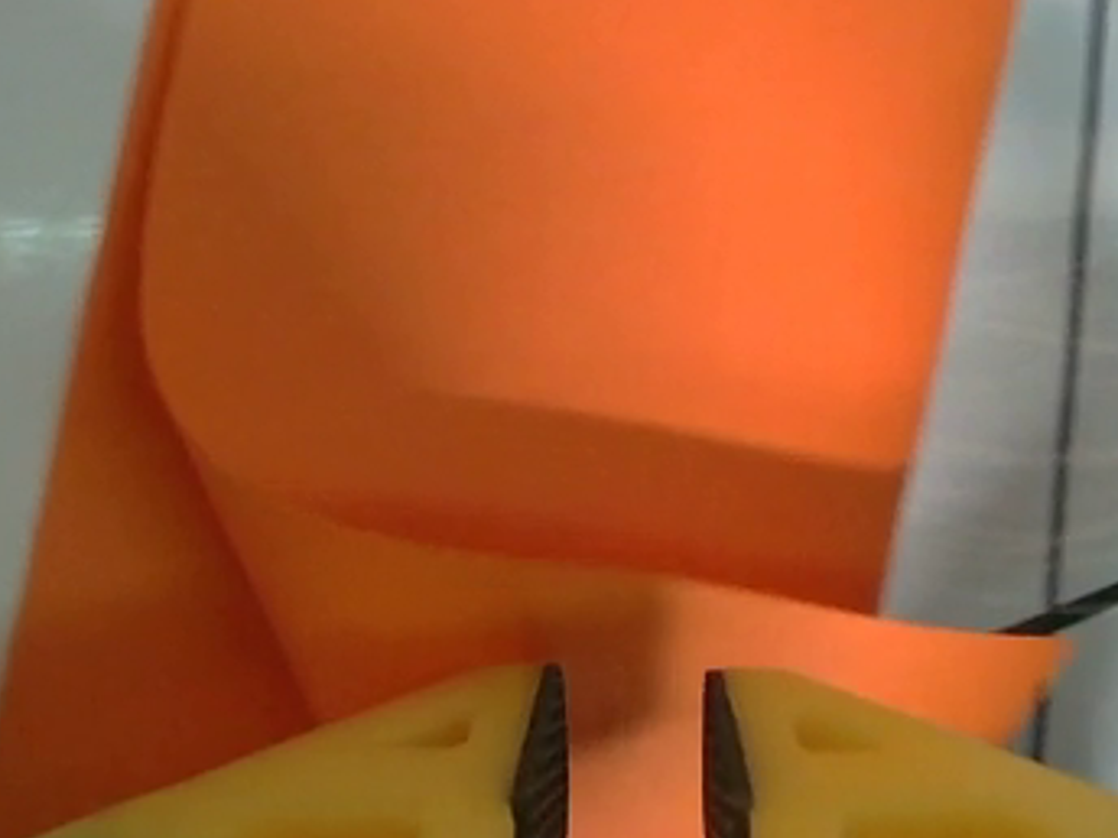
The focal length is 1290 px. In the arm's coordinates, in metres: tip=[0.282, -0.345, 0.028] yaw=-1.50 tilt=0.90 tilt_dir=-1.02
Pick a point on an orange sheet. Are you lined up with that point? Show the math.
Orange sheet: pixel (583, 8)
Where the gripper would land if lowered vertically: (549, 690)
Error right in the picture ≈ 0.011 m
Error up in the picture ≈ 0.053 m
Picture right, in the arm's axes = (cos(yaw), sin(yaw)) = (cos(-1.50), sin(-1.50)) = (0.071, -0.997)
Picture up, in the arm's axes = (-sin(yaw), cos(yaw)) = (0.997, 0.071)
Move = error right × picture right + error up × picture up = 0.011 × (0.071, -0.997) + 0.053 × (0.997, 0.071) = (0.054, -0.007) m
Target = tip + move = (0.282, -0.345) + (0.054, -0.007) = (0.336, -0.352) m
Length of the move = √(0.054² + (-0.007)²) = 0.054 m
Lined up (within 0.02 m)? 0.054 ≥ 0.02, so no
